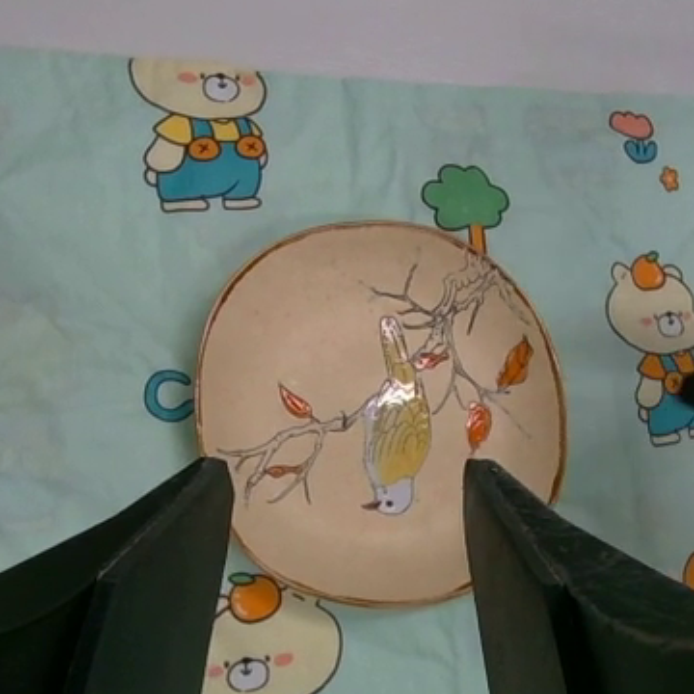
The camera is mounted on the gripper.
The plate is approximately 193 millimetres in width.
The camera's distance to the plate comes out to 397 millimetres.
